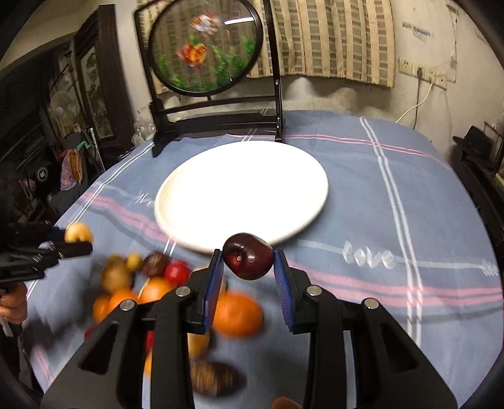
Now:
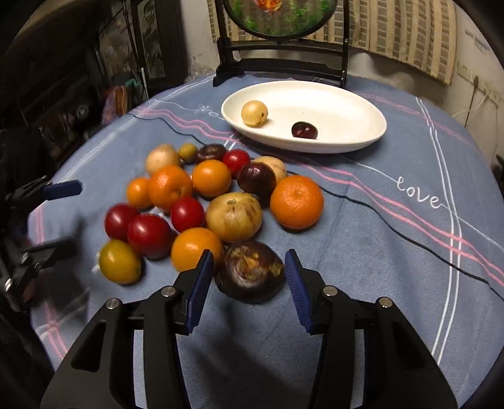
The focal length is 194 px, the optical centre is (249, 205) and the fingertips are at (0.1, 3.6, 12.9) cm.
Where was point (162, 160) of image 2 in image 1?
[114, 279]
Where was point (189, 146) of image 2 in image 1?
[134, 257]
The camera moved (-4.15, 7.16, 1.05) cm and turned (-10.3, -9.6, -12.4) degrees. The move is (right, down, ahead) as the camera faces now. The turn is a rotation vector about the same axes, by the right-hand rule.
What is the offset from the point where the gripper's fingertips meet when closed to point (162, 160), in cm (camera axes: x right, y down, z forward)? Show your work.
In image 1: (114, 279)
Lens distortion: too large to triangulate
Depth by eye ~ 20.4 cm
Right of the camera ~ -10.1 cm
Down from the camera ~ -5.2 cm
Offset = (right, down, depth) - fingertips = (-10.1, -5.2, 20.4) - (0.1, 3.6, 12.9) = (-10.2, -8.8, 7.5) cm
Is that point where the fingertips would close? no
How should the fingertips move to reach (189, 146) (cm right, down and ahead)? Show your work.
In image 1: (134, 257)
Lens distortion: too large to triangulate
Depth by eye ~ 22.8 cm
Right of the camera ~ -7.5 cm
Down from the camera ~ -7.4 cm
Offset = (right, down, depth) - fingertips = (-7.5, -7.4, 22.8) - (0.1, 3.6, 12.9) = (-7.6, -11.0, 9.9) cm
Is that point where the fingertips would close? no
